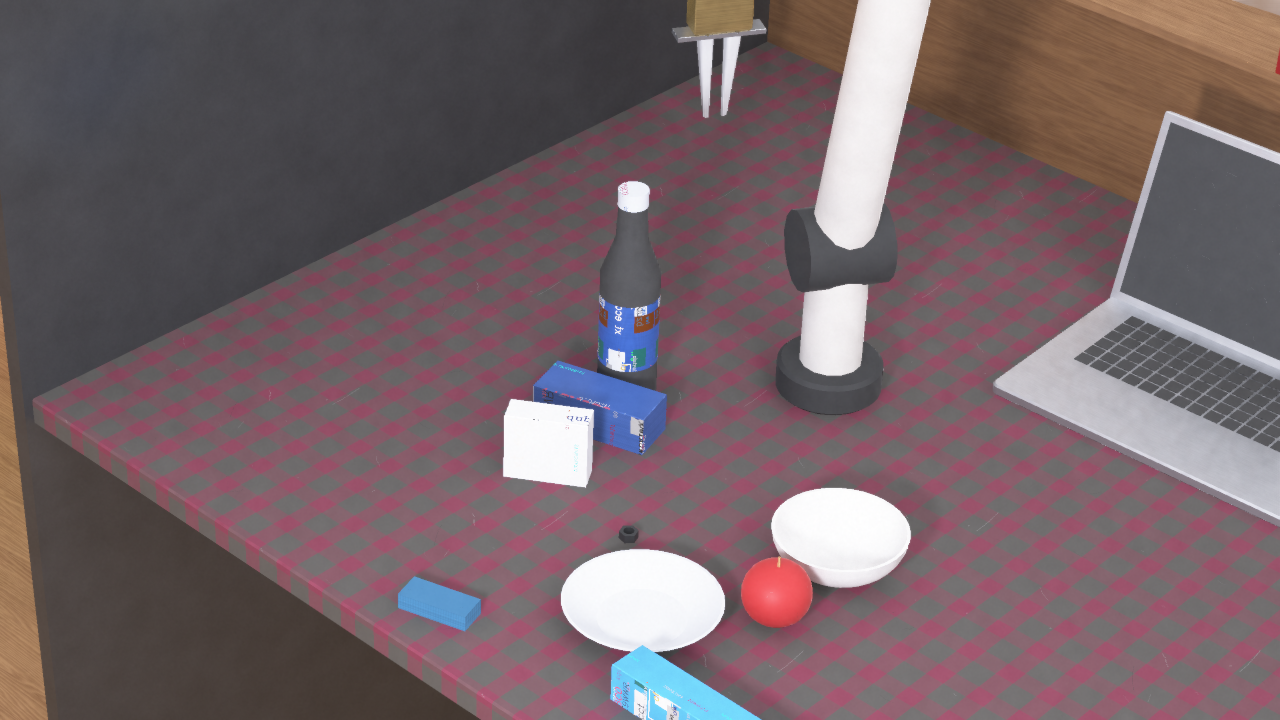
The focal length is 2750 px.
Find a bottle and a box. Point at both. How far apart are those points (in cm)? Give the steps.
Bottle: pixel (630, 295), depth ≈ 266.4 cm
Box: pixel (611, 403), depth ≈ 266.2 cm
Difference across the image ≈ 10.6 cm
Depth difference = 266.4 - 266.2 = 0.2 cm
Distance = sqrt(difference across the image^2 + depth difference^2) = sqrt(10.6^2 + 0.2^2) = 10.6 cm
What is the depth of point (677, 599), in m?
2.47
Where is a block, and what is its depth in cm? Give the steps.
Position in the image: (439, 603)
Edges: (401, 590), (477, 616)
Span in the image = sqrt((477 - 401)^2 + (616 - 590)^2) = 80 px
True span ≈ 7.4 cm
Depth = focal length * true span / span in the image = 2750 * 7.4 / 80 = 254.4 cm
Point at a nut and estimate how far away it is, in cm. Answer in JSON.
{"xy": [628, 534], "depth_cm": 254.5}
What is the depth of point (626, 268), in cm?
265.5
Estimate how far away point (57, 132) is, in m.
2.59
